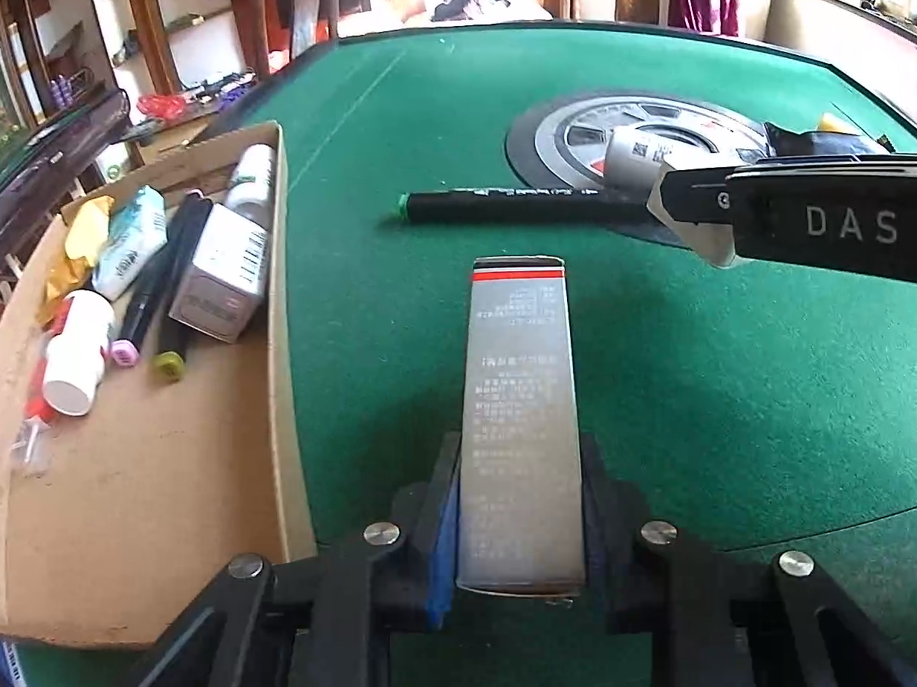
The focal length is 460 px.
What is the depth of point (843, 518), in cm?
12.4
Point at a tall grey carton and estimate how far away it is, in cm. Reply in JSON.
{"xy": [519, 421], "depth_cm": 10.5}
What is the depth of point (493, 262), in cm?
13.6
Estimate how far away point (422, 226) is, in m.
0.23
